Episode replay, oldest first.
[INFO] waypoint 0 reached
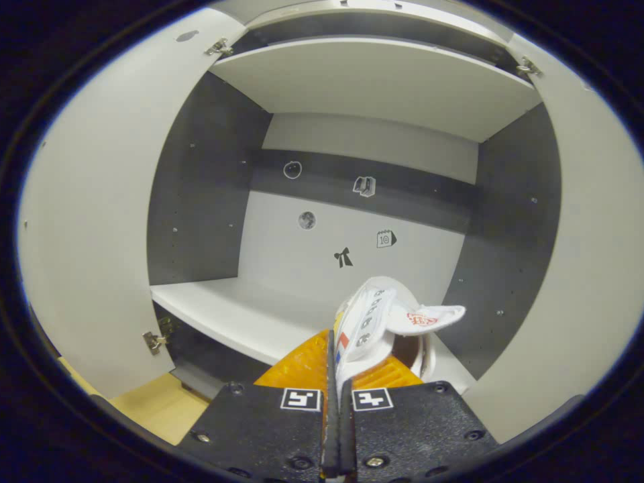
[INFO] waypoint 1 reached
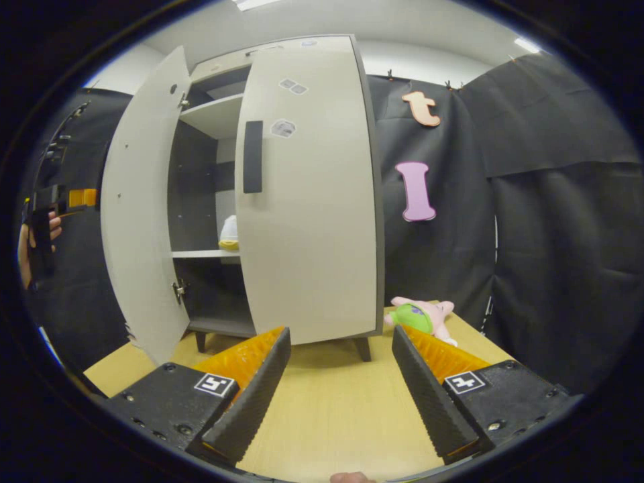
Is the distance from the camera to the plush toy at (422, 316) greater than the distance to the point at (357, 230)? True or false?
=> true
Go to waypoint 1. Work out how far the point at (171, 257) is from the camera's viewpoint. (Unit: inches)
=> It's roughly 17.5 inches from the lens.
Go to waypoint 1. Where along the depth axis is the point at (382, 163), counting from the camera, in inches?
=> Estimated at 34.2 inches.
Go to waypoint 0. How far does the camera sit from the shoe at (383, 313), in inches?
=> Approximately 4.9 inches.
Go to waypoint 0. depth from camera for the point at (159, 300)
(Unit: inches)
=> The depth is 9.8 inches.
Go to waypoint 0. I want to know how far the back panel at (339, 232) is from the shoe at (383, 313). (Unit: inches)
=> Straight line: 12.6 inches.
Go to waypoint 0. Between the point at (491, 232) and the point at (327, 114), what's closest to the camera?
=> That would be the point at (491, 232).
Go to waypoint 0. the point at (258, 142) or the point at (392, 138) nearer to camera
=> The point at (392, 138), by the look of it.
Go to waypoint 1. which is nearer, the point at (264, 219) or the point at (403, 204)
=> It's the point at (264, 219).
